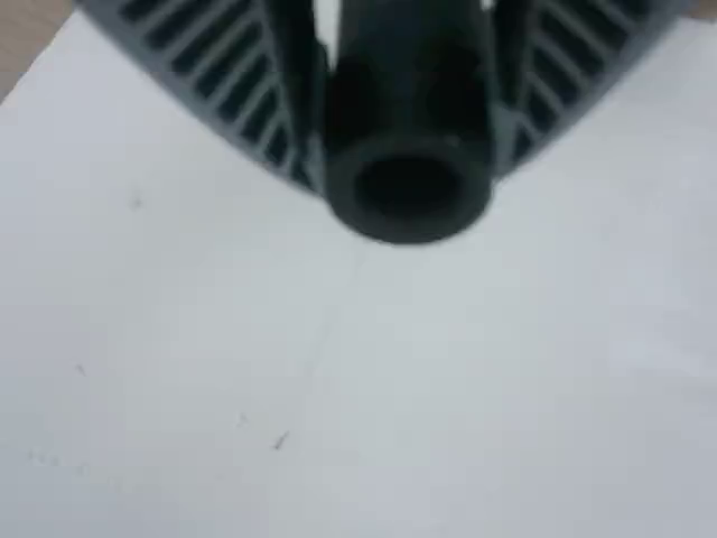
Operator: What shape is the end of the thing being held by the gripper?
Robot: It is round, like a ring with a dark hole in the middle.
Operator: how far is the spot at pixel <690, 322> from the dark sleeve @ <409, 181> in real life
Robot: Straight line: 23.1 cm.
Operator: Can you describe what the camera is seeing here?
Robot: A blurry dark gripper with ribbed fingers comes in from the top, holding a dark hollow cylinder with its open end facing the camera. Behind it is a plain white surface with a few small dark marks and scuffs. Bits of a brownish surface show at the upper corners.
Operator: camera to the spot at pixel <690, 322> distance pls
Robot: 25.0 cm from the camera.
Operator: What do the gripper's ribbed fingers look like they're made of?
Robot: Dark plastic or rubber
